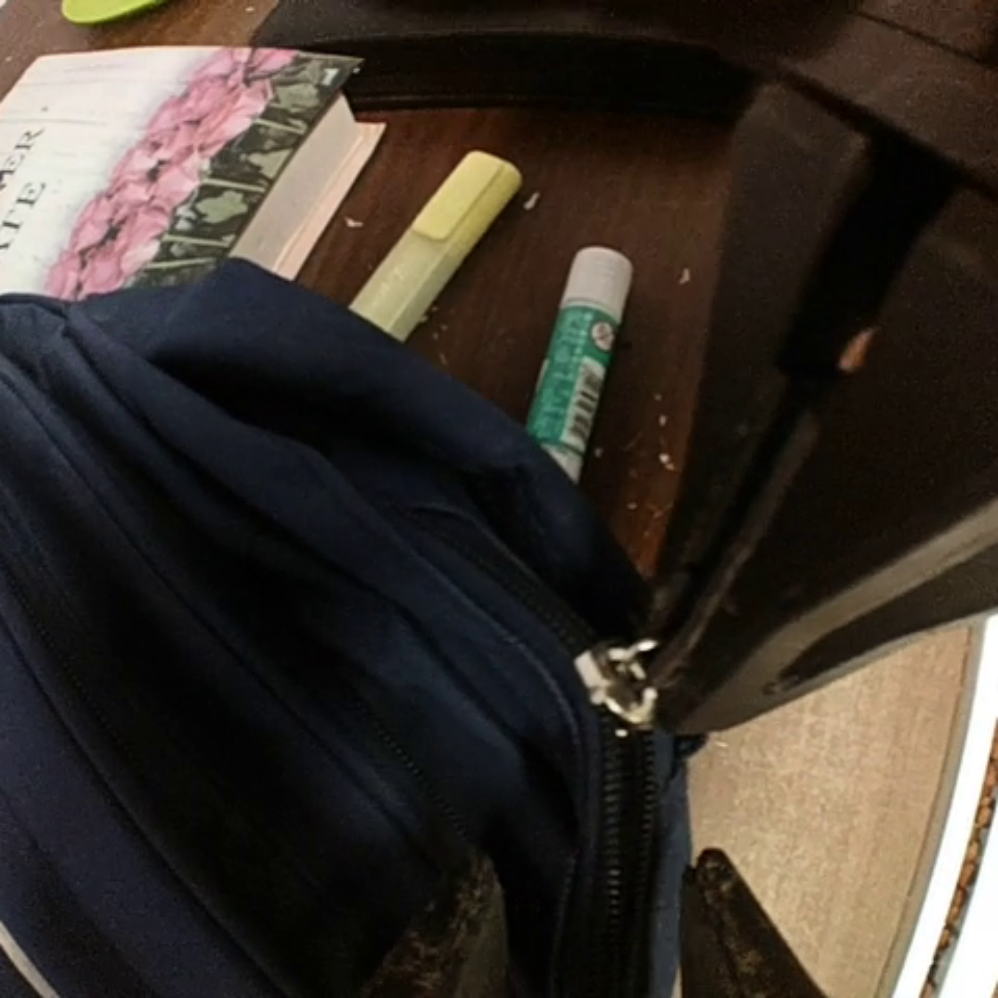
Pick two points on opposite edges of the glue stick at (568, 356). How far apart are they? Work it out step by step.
True size ≈ 1.8 cm
Opposite edges: (547, 351), (605, 367)
Size in the image = √((605 − 547)² + (367 − 351)²) = 60 px
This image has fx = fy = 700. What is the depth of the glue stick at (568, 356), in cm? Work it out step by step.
Distance = focal length × true size / size in the image = 700 × 1.8 / 60 = 21.0 cm
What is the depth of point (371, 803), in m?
0.104
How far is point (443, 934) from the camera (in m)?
0.070
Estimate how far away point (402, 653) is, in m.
0.113
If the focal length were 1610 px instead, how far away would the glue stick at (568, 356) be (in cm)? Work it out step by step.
Distance = focal length × true size / size in the image = 1610 × 1.8 / 60 = 48.3 cm
